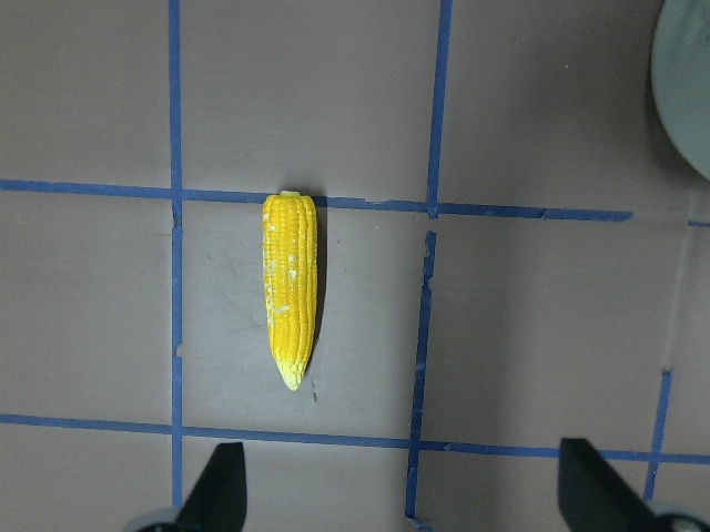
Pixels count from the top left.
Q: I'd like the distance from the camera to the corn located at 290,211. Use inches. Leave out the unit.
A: 17.7
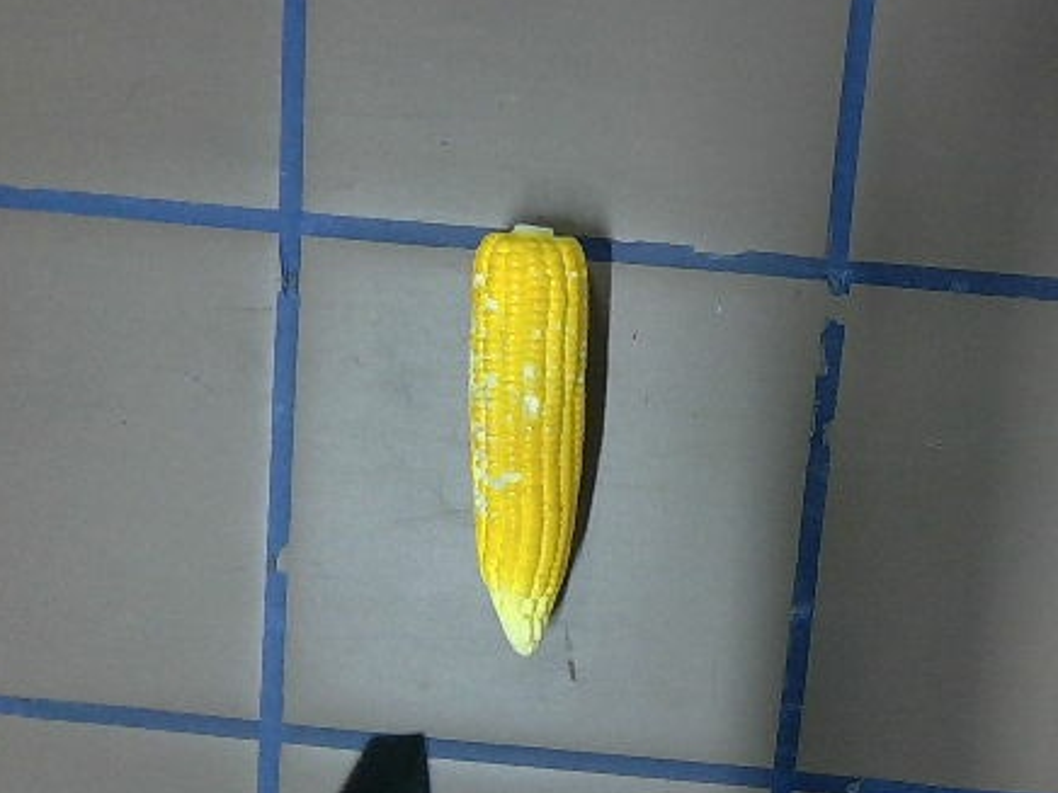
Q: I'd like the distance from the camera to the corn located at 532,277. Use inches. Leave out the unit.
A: 18.2
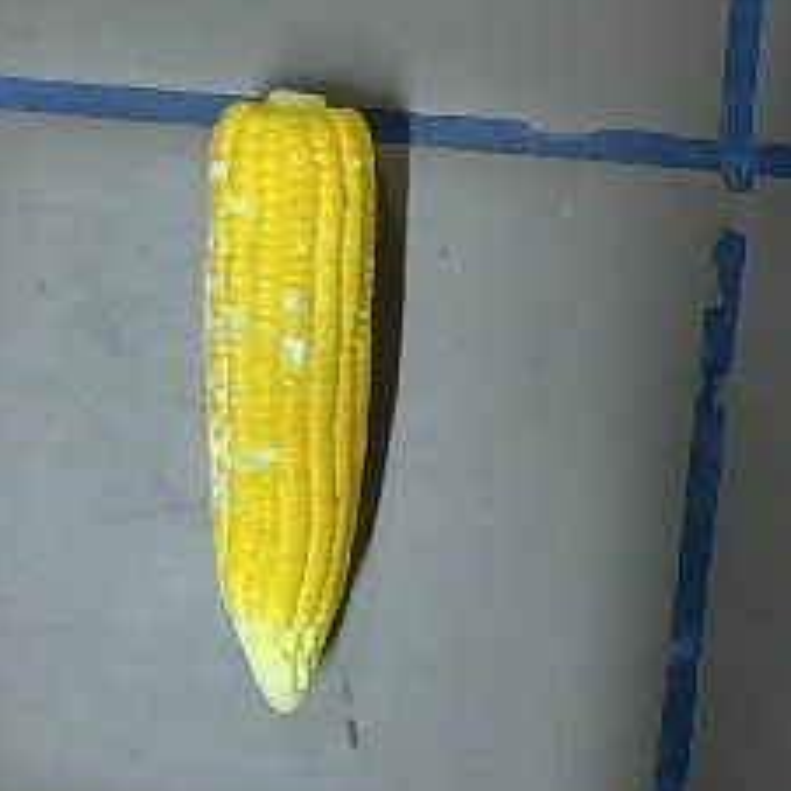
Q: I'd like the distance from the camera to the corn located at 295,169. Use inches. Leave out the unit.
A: 18.2
